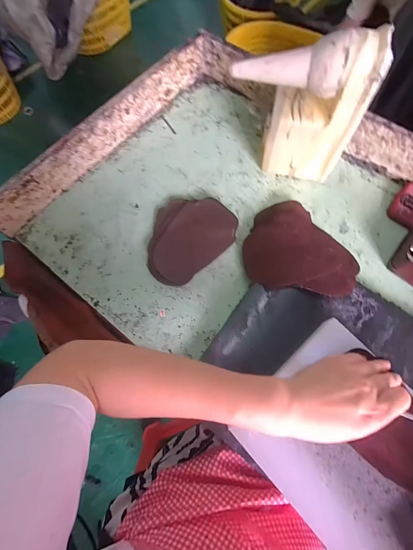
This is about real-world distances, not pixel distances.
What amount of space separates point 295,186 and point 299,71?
178 mm

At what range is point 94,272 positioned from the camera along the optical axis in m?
0.424

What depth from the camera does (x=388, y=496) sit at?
285 mm

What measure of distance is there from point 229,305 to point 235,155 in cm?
29.7

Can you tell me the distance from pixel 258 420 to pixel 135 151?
19.55 inches

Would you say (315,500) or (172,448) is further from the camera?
(172,448)

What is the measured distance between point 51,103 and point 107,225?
205.2 centimetres

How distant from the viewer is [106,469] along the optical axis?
0.953 metres

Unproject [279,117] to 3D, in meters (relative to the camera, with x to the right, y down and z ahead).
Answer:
(0.109, -0.238, 0.388)

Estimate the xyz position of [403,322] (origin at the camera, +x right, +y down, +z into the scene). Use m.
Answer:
(0.285, 0.069, 0.374)

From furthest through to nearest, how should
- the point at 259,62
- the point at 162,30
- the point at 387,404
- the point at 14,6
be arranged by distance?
the point at 162,30
the point at 14,6
the point at 259,62
the point at 387,404

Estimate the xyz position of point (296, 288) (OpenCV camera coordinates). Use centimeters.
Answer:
(13.6, 2.1, 38.9)

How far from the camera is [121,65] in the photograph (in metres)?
1.920

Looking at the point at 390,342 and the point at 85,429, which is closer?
the point at 85,429

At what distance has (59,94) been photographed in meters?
1.714

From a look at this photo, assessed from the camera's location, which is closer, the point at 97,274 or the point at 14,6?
the point at 97,274

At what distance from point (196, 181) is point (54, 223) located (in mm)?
264

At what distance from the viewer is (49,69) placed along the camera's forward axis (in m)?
1.398

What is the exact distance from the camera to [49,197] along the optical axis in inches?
18.00

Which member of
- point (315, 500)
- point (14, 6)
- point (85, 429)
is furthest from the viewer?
point (14, 6)

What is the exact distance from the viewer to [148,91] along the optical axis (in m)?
0.484

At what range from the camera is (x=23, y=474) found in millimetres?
175

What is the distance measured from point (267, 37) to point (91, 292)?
158.4cm
